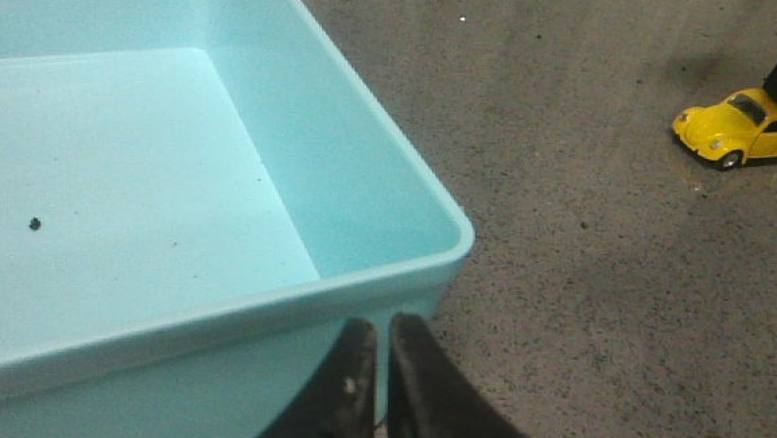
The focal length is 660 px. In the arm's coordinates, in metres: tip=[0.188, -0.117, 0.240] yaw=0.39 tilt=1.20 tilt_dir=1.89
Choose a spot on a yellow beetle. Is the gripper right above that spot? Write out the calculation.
Yellow beetle: at (745, 127)
Where the gripper would land: below the image
Offset right in the image: about 0.257 m
Offset up in the image: about 0.286 m
Image right, in the arm's axes = (cos(yaw), sin(yaw)) = (cos(0.39), sin(0.39)) = (0.925, 0.380)
Image up, in the arm's axes = (-sin(yaw), cos(yaw)) = (-0.380, 0.925)
Move = offset right * image right + offset up * image up = 0.257 * (0.925, 0.380) + 0.286 * (-0.380, 0.925) = (0.129, 0.362) m
Target = tip + move = (0.188, -0.117) + (0.129, 0.362) = (0.317, 0.245) m
Length of the move = sqrt(0.129^2 + 0.362^2) = 0.384 m
Lined up (within 0.02 m)? 0.384 >= 0.02, so no
